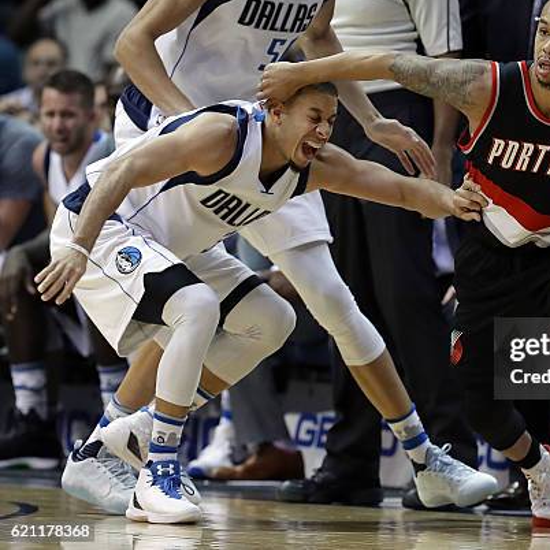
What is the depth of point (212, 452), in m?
17.031
